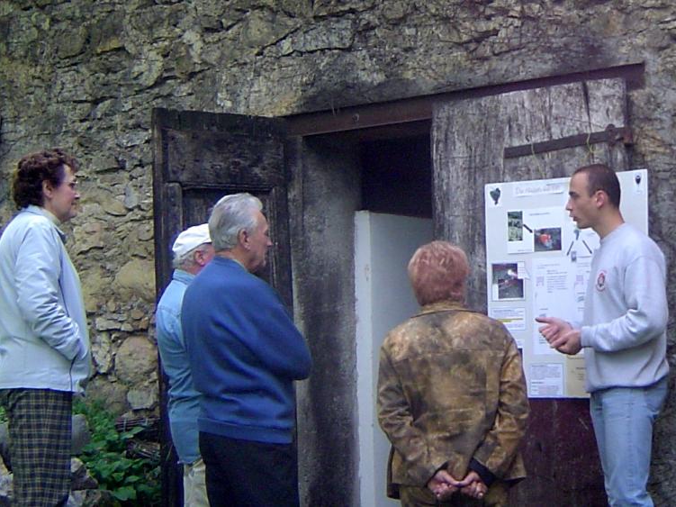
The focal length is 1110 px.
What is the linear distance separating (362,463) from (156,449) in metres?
1.13

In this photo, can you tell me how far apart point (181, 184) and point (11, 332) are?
129cm

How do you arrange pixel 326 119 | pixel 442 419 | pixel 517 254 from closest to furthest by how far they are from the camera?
pixel 442 419 → pixel 517 254 → pixel 326 119

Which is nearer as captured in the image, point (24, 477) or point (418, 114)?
point (24, 477)

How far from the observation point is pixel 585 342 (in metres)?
4.03

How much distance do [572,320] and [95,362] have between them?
303 cm

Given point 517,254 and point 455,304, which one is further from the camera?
point 517,254

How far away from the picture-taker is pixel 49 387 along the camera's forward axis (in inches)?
163

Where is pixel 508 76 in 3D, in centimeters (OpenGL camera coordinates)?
(78, 81, -507)

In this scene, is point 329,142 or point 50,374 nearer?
point 50,374

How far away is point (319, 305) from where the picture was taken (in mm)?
5840

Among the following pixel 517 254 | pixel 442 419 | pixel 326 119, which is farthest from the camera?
pixel 326 119

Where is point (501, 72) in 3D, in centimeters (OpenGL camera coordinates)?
(75, 83, -509)

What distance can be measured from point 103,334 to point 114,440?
71cm

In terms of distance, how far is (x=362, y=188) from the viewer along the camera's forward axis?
6219 mm

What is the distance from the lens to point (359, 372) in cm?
602

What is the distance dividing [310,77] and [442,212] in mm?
1152

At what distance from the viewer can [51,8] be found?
22.4 feet

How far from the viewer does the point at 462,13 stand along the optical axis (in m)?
5.22

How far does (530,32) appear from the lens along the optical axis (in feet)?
16.5

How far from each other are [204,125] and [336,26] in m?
0.89

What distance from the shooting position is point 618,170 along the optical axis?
15.2 ft

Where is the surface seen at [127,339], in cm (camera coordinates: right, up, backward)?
(-122, -49, -637)
